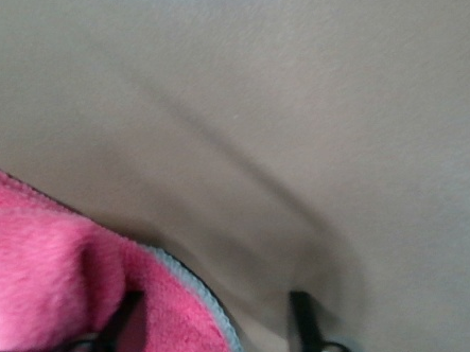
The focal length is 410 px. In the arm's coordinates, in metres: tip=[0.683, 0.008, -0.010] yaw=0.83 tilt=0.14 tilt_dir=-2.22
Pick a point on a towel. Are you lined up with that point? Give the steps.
Towel: at (12, 273)
Where the gripper would land: (219, 313)
Gap right in the image ≈ -0.045 m
Gap up in the image ≈ 0.037 m
Image right, in the arm's axes = (cos(yaw), sin(yaw)) = (cos(0.83), sin(0.83)) = (0.675, 0.738)
Image up, in the arm's axes = (-sin(yaw), cos(yaw)) = (-0.738, 0.675)
Move = gap right * image right + gap up * image up = -0.045 * (0.675, 0.738) + 0.037 * (-0.738, 0.675) = (-0.058, -0.008) m
New position = tip + move = (0.683, 0.008) + (-0.058, -0.008) = (0.625, 0.000) m
Distance to move = sqrt((-0.058)^2 + (-0.008)^2) = 0.059 m
Lined up (within 0.02 m)? 0.059 >= 0.02, so no
